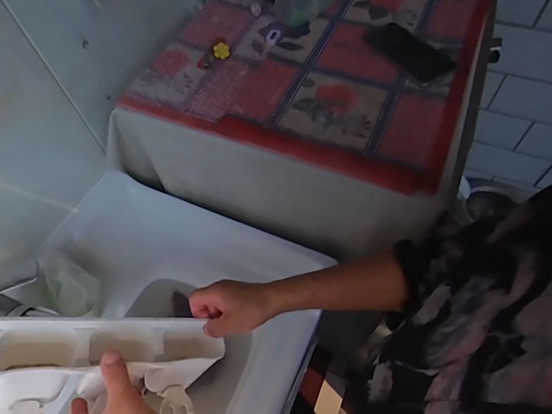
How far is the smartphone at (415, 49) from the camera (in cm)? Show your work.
Edges: (373, 26), (441, 77)
True span parallel to the image plane ≈ 13.8 cm
Apparent span = √((441 − 373)² + (77 − 26)²) = 85 px
Focal length ≈ 360 px
Distance from the camera = focal length × true span ÷ apparent span = 360 × 13.8 ÷ 85 = 58.4 cm
